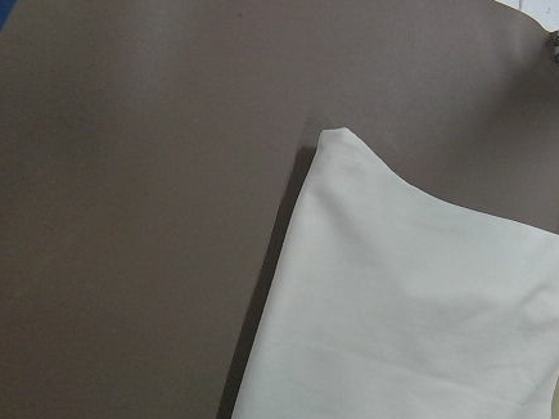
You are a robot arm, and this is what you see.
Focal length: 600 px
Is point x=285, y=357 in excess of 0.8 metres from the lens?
no
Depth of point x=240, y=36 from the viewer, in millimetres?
around 383 millimetres
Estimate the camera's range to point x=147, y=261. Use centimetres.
around 32.6 centimetres
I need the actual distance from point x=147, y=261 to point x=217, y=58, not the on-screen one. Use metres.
around 0.134 metres
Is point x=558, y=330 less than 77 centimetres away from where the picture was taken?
yes
